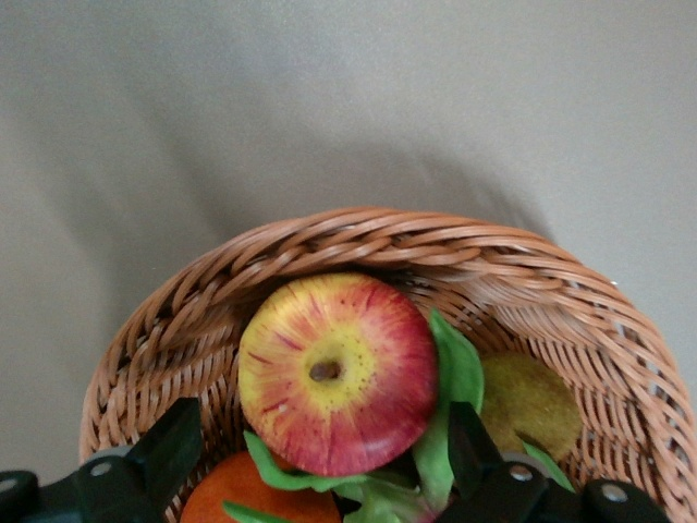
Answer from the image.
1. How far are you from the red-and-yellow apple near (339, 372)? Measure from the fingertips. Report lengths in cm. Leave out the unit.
4.1
